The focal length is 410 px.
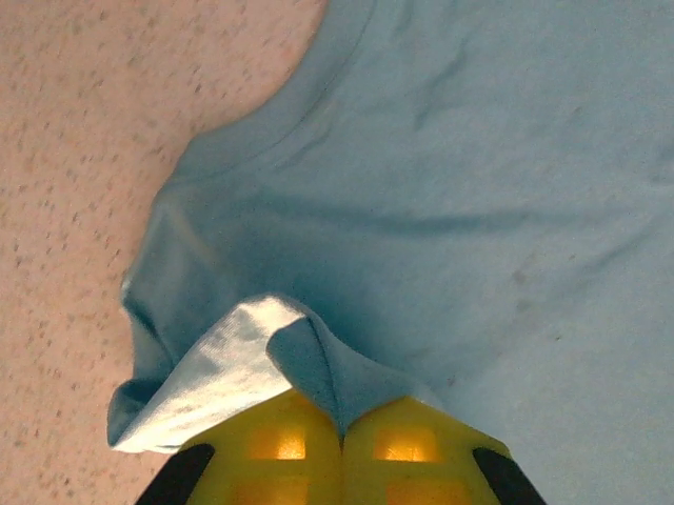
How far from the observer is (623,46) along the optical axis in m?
0.190

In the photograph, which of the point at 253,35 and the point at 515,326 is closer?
the point at 253,35

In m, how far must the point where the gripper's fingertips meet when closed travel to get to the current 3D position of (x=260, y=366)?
0.106

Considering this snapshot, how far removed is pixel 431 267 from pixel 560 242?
66 millimetres

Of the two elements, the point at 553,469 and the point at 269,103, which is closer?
the point at 269,103

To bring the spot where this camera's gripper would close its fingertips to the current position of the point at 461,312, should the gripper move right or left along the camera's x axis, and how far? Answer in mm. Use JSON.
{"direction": "right", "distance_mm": 62}

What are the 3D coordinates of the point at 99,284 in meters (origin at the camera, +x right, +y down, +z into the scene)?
(-0.118, 0.016, 0.203)

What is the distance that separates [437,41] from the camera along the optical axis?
0.189 meters

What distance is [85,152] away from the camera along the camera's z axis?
0.194 metres

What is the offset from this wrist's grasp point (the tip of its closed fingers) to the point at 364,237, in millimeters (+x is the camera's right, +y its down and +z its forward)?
(12, -41, 108)

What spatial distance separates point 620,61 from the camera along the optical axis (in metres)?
0.190

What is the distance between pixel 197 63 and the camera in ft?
0.619

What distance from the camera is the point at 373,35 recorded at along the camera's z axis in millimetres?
188

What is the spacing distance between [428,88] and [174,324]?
0.553 feet

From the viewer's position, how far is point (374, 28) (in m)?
0.188

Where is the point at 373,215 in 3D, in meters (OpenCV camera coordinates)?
(0.018, -0.018, 0.200)

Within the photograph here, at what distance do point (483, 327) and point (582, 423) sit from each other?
7.8 cm

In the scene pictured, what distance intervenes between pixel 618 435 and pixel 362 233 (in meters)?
0.176

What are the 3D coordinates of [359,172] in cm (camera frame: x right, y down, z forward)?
(1.1, -3.8, 19.7)

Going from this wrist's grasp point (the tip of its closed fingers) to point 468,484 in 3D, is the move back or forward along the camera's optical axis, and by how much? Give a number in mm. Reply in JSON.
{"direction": "back", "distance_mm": 38}

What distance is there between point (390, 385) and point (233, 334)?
11.2 centimetres

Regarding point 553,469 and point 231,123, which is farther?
point 553,469

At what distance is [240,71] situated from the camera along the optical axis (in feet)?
0.622

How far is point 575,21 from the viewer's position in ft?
0.616

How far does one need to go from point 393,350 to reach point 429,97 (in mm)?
125
